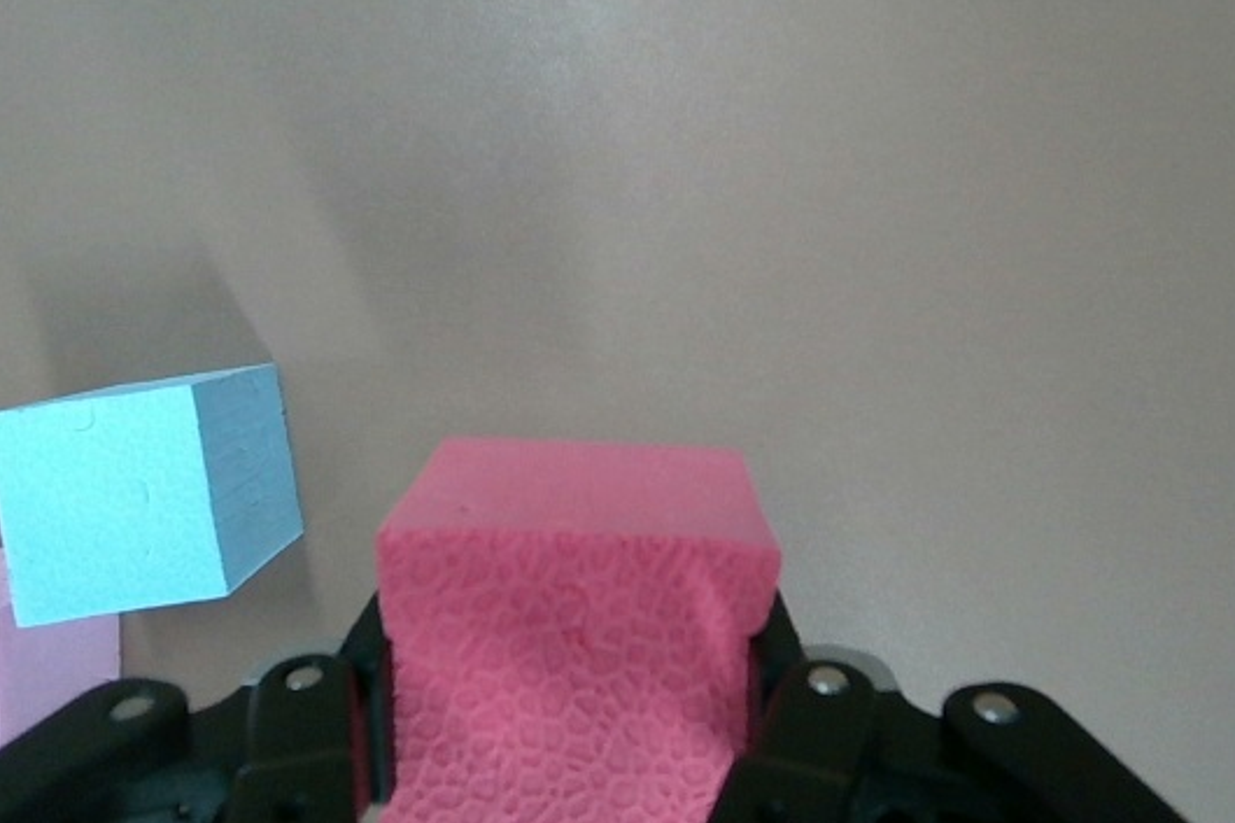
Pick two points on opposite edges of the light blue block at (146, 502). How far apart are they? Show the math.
Actual span ≈ 6.1 cm
Opposite edges: (127, 385), (163, 603)
Span in the image = √((163 − 127)² + (603 − 385)²) = 221 px
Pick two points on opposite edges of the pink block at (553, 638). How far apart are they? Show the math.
Actual span ≈ 5.0 cm
Opposite edges: (392, 638), (746, 638)
Span in the image = 746 − 392 = 354 px
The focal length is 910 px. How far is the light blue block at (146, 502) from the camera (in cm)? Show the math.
Depth = focal length × actual span ÷ span in the image = 910 × 6.1 ÷ 221 = 25.1 cm
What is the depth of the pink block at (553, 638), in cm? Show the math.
Depth = focal length × actual span ÷ span in the image = 910 × 5.0 ÷ 354 = 12.9 cm
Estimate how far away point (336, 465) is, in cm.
30.7
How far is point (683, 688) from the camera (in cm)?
12.7
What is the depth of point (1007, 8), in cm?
30.5
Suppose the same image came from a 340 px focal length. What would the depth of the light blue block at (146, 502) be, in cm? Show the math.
Depth = focal length × actual span ÷ span in the image = 340 × 6.1 ÷ 221 = 9.4 cm
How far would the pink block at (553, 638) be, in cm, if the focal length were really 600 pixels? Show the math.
Depth = focal length × actual span ÷ span in the image = 600 × 5.0 ÷ 354 = 8.5 cm
